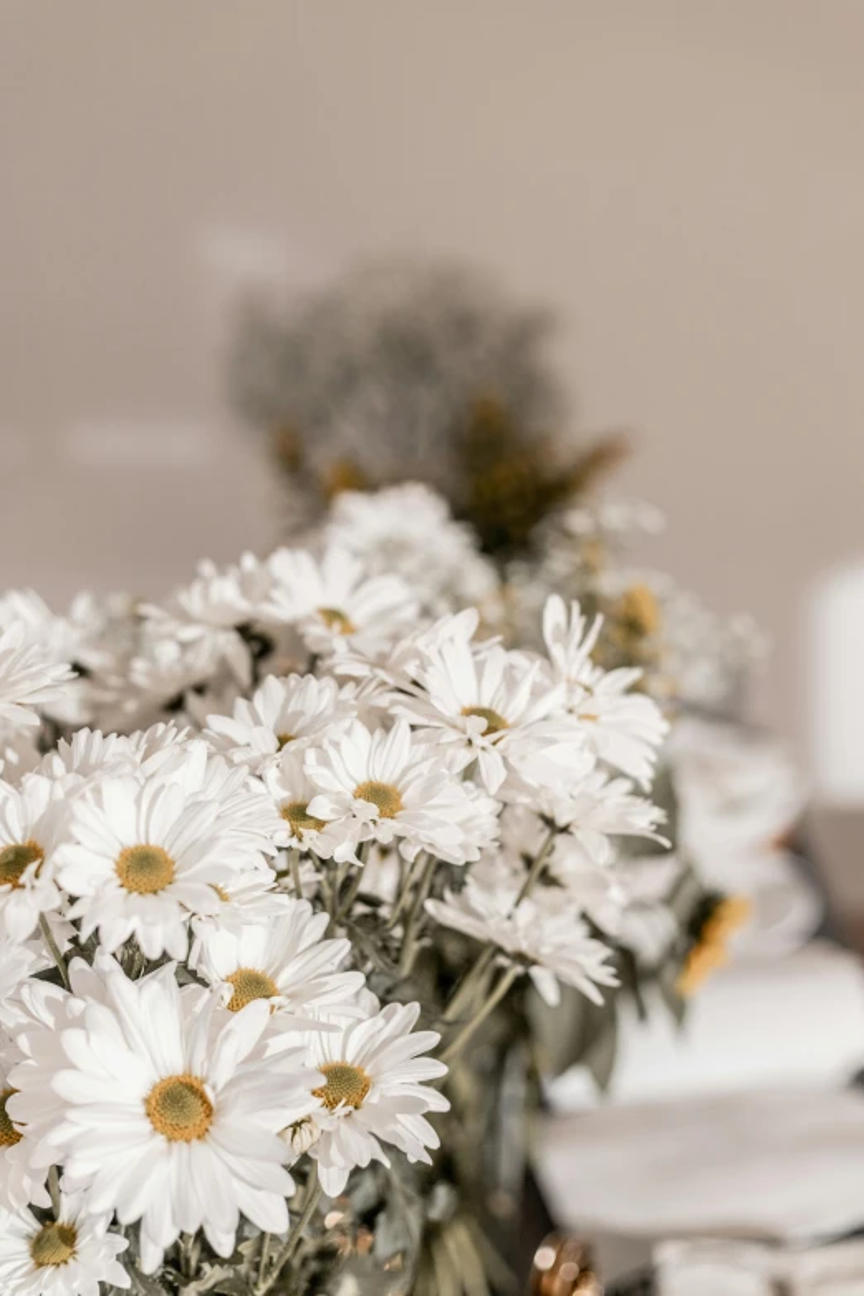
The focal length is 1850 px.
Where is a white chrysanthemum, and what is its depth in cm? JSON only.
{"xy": [169, 1111], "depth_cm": 39.8}
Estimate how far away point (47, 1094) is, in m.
0.392
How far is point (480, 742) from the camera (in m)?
0.455
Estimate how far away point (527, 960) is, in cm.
50.1
